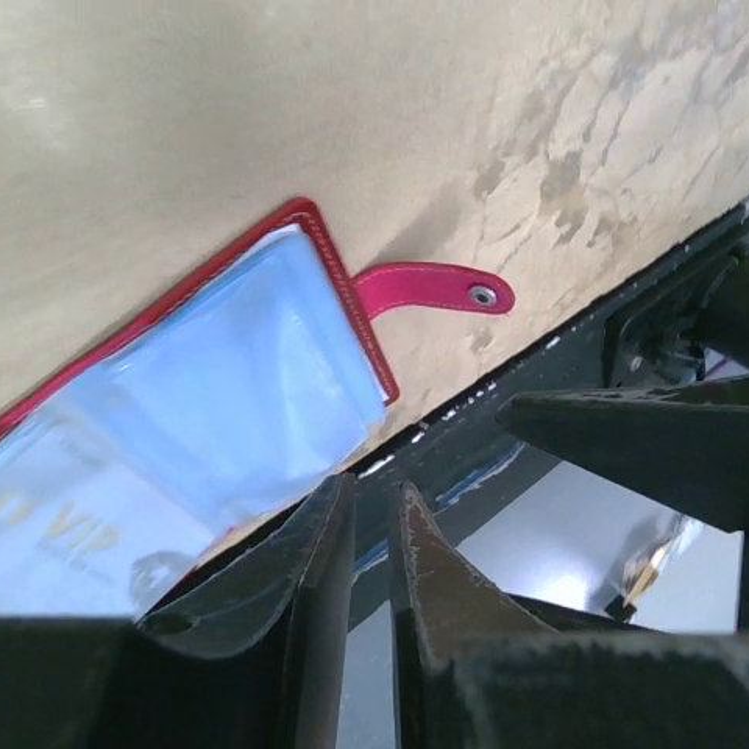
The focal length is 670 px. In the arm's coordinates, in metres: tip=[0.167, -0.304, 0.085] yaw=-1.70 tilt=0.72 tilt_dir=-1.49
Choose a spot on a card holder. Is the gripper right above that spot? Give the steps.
Card holder: at (203, 390)
Spot straight below the gripper: (211, 338)
Gap right in the image ≈ -0.005 m
Gap up in the image ≈ -0.018 m
Image right, in the arm's axes = (cos(yaw), sin(yaw)) = (cos(-1.70), sin(-1.70)) = (-0.129, -0.992)
Image up, in the arm's axes = (-sin(yaw), cos(yaw)) = (0.992, -0.129)
Move = gap right * image right + gap up * image up = -0.005 * (-0.129, -0.992) + (-0.018) * (0.992, -0.129) = (-0.017, 0.007) m
Target = tip + move = (0.167, -0.304) + (-0.017, 0.007) = (0.150, -0.297) m
Length of the move = sqrt((-0.017)^2 + 0.007^2) = 0.018 m
Lined up (within 0.02 m)? 0.018 < 0.02, so yes
